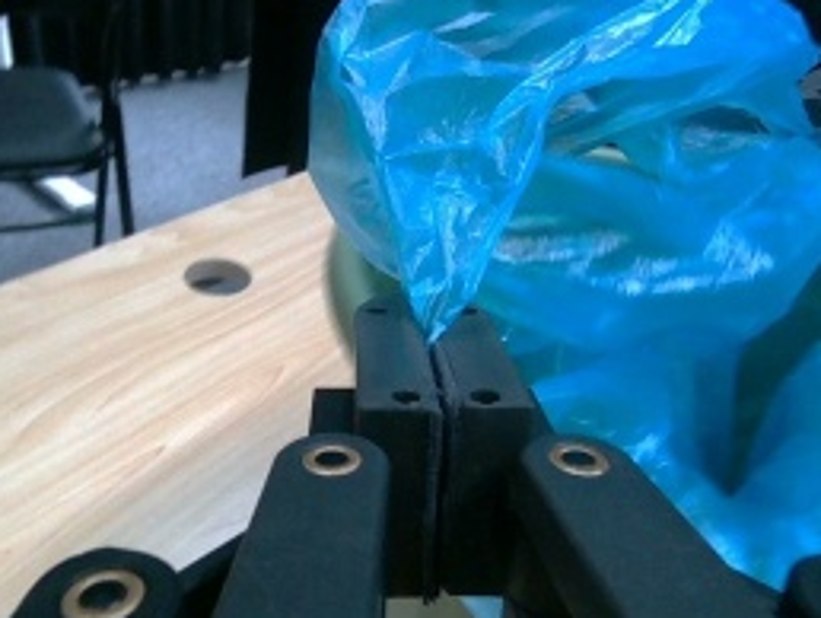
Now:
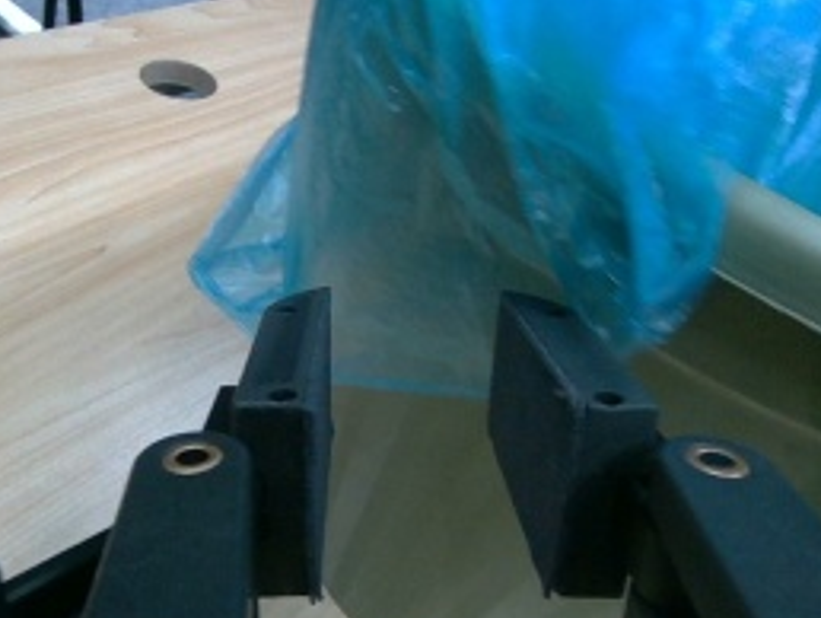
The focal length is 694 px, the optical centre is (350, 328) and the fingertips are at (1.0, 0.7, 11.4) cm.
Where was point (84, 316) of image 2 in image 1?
[149, 515]
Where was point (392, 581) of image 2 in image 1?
out of view
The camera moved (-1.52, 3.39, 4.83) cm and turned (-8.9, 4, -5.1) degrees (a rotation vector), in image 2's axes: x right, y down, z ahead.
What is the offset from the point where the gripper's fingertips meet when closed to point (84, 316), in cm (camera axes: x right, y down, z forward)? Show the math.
Same point in image 1: (149, 515)
Lens distortion: small
Corrected for the turn = (149, 515) rotated by (8.9, -4, 5.1) degrees = (90, 386)
Shift in y = 386 - 316 = 70 px
Pixels from centre = 386 - 328 = 58 px
Depth = (focal length · move down - pixels from centre · move ahead) / shift = (694 · 3.39 - 58 · 4.83) / 70 = (2352.66 - 280.14) / 70 = 2072.52 / 70 = 29.6 cm
Right of the camera = (x - centre x) · depth / focal length = (84 - 350) · 29.6 / 694 = -11.3 cm
Down from the camera = (y - centre y) · depth / focal length = (316 - 328) · 29.6 / 694 = -0.5 cm
From the fingertips = (right, down, depth) - fingertips = (-11.3, -0.5, 29.6) - (1.0, 0.7, 11.4) = (-12.3, -1.2, 18.2) cm
Between the fingers? no
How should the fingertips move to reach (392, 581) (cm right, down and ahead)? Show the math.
Same point in image 1: out of view, so can't triangulate
Estimated depth ≈ 20.4 cm
Right of the camera = (x - centre x) · depth / focal length = (392 - 350) · 20.4 / 694 = 1.2 cm
Down from the camera = (y - centre y) · depth / focal length = (581 - 328) · 20.4 / 694 = 7.4 cm
From the fingertips = (right, down, depth) - fingertips = (1.2, 7.4, 20.4) - (1.0, 0.7, 11.4) = (0.2, 6.7, 9.0) cm
Between the fingers? no
